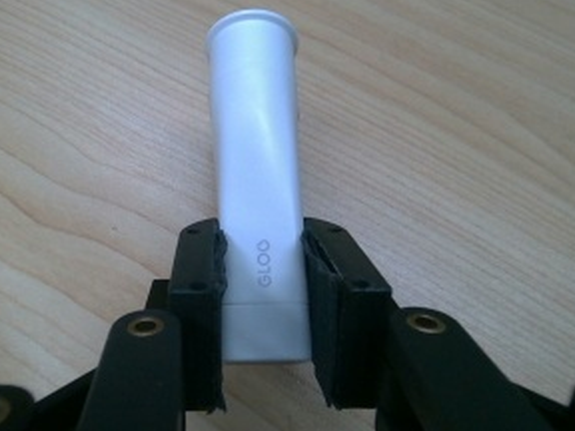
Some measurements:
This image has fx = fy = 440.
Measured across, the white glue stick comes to 0.016 m.
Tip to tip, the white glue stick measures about 0.071 m.
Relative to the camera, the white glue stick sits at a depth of 0.091 m.
